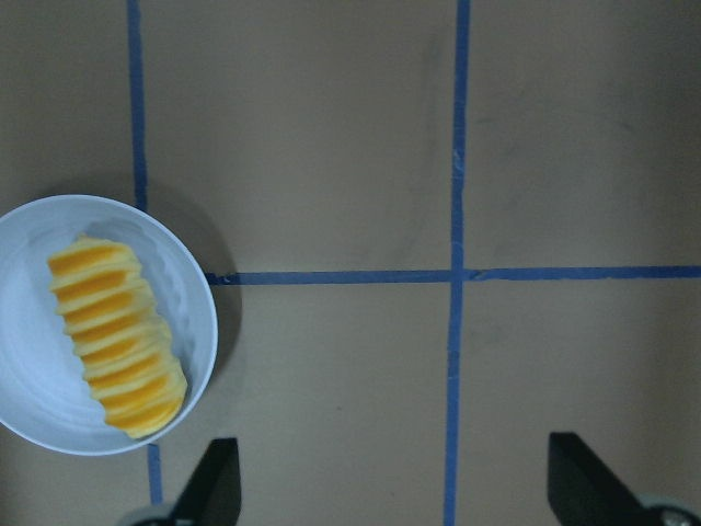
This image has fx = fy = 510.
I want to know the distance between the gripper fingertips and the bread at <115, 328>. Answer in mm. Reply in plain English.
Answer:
Estimated at 272 millimeters.
